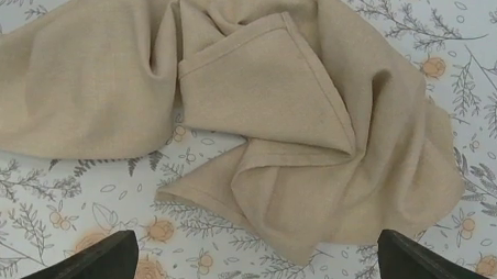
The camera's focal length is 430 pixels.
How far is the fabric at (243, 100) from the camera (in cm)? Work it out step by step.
Physical span ≈ 34.8 cm
Endpoints: (30, 24), (459, 177)
Apparent span = √((459 - 30)² + (177 - 24)²) = 455 px
Depth = focal length · physical span / apparent span = 430 · 34.8 / 455 = 32.9 cm
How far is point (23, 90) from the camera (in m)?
0.351
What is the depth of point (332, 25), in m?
0.310
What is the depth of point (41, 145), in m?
0.329
